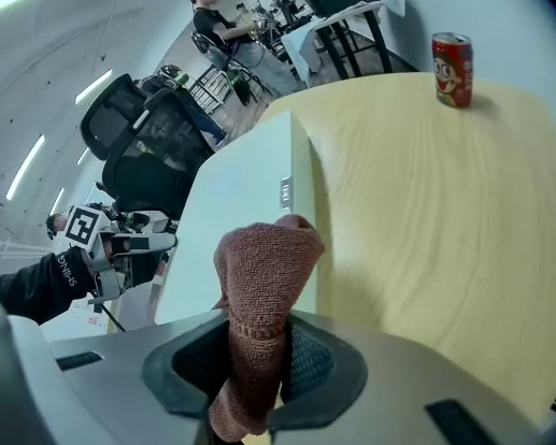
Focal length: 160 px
Question: Where in the image can you see any cloth?
Answer: (266,277)

